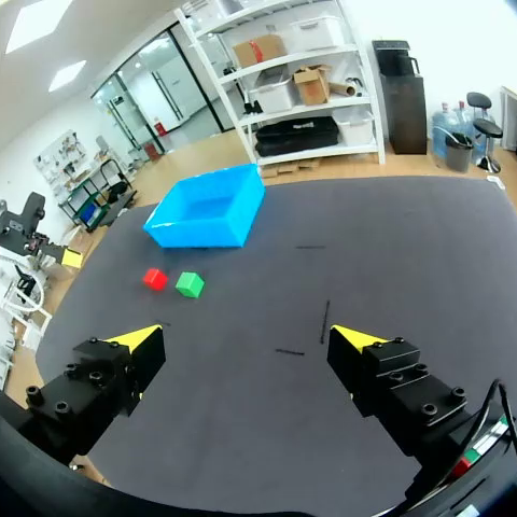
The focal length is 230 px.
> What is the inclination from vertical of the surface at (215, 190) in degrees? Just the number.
5
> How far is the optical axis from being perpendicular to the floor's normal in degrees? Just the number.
46
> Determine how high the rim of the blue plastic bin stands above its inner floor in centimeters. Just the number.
7.2
